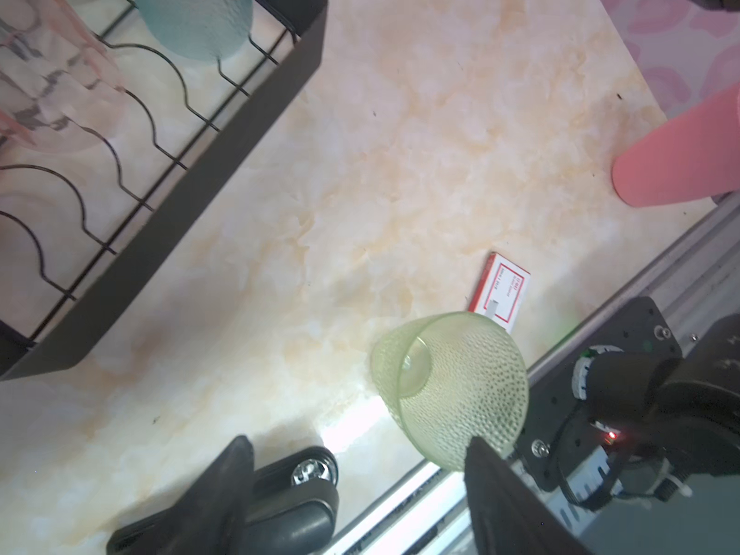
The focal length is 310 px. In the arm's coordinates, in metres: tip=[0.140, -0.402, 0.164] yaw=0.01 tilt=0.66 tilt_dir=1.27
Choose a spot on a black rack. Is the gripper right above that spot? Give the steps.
Black rack: at (8, 353)
Going straight down, the gripper lands at: (312, 377)
Error right in the image: about -0.172 m
Error up in the image: about 0.024 m
Image right, in the arm's axes = (cos(yaw), sin(yaw)) = (cos(0.01), sin(0.01)) = (1.000, 0.010)
Image up, in the arm's axes = (-sin(yaw), cos(yaw)) = (-0.010, 1.000)
Move = error right * image right + error up * image up = -0.172 * (1.000, 0.010) + 0.024 * (-0.010, 1.000) = (-0.172, 0.022) m
New position = tip + move = (0.140, -0.402) + (-0.172, 0.022) = (-0.032, -0.380) m
Length of the move = sqrt((-0.172)^2 + 0.022^2) = 0.173 m
Lined up (within 0.02 m)? 0.173 >= 0.02, so no
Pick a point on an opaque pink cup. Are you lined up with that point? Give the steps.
Opaque pink cup: at (668, 172)
Going straight down, the gripper lands at: (312, 377)
Error right in the image: about 0.312 m
Error up in the image: about 0.165 m
Image right, in the arm's axes = (cos(yaw), sin(yaw)) = (cos(0.01), sin(0.01)) = (1.000, 0.010)
Image up, in the arm's axes = (-sin(yaw), cos(yaw)) = (-0.010, 1.000)
Move = error right * image right + error up * image up = 0.312 * (1.000, 0.010) + 0.165 * (-0.010, 1.000) = (0.310, 0.168) m
New position = tip + move = (0.140, -0.402) + (0.310, 0.168) = (0.450, -0.234) m
Length of the move = sqrt(0.310^2 + 0.168^2) = 0.353 m
Lined up (within 0.02 m)? 0.353 >= 0.02, so no
